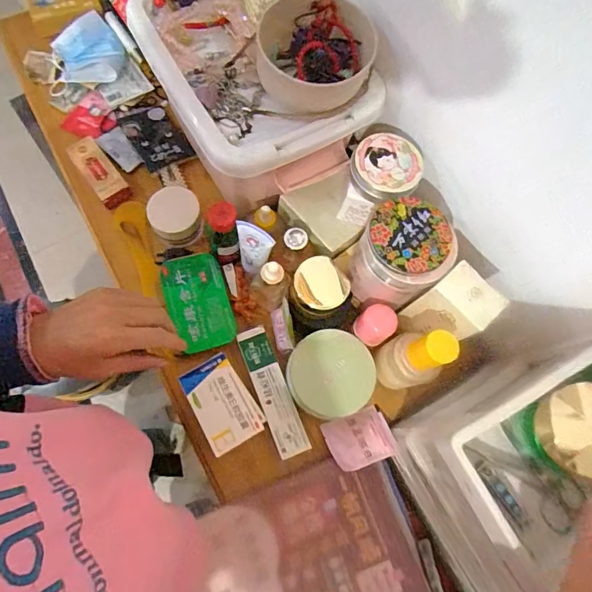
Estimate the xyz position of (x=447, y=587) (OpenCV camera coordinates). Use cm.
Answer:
(15.4, 29.8, 50.7)

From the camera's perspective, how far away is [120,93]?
0.58m

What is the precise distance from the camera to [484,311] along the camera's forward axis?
0.39 metres

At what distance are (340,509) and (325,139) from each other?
1.219 feet

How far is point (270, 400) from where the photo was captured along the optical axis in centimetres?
48.1

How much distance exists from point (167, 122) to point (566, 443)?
552 mm

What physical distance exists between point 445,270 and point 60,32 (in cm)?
62.0

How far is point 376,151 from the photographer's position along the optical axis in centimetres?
42.5

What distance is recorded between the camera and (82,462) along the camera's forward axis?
301mm

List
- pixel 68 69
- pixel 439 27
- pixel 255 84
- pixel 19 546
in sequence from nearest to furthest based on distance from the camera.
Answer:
pixel 19 546
pixel 439 27
pixel 255 84
pixel 68 69

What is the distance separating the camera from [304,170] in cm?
48.2

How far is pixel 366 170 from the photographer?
418mm

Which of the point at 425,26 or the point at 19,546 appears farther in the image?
the point at 425,26

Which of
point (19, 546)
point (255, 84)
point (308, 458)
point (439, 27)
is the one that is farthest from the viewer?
point (308, 458)

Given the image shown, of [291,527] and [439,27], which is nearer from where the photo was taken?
[439,27]

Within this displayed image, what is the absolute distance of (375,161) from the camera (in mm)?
424

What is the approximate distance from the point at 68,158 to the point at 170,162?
0.406 ft

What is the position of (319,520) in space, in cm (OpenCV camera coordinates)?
(2.1, 22.2, 47.3)

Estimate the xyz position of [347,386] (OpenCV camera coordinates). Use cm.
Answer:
(5.0, 8.9, 46.8)

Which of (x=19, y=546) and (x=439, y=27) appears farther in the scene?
(x=439, y=27)

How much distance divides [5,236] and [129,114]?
3.755 ft

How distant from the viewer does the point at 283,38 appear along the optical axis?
1.428 ft

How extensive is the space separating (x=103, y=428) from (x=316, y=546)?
251mm
